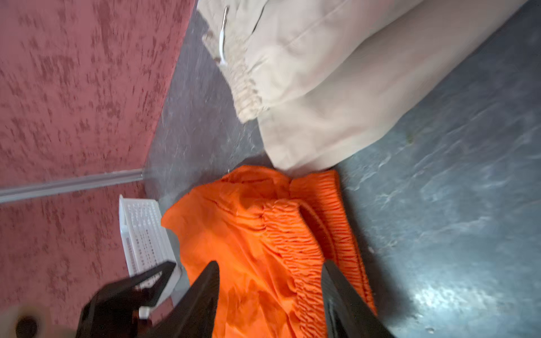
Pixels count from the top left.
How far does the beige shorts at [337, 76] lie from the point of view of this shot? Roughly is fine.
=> 160 millimeters
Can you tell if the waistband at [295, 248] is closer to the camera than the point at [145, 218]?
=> Yep
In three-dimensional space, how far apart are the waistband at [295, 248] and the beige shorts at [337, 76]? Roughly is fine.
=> 147 millimeters
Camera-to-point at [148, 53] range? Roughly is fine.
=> 417 millimeters
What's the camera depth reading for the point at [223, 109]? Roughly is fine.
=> 321 millimeters
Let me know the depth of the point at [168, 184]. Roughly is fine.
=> 585 millimeters
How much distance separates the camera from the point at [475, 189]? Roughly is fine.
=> 123 millimeters
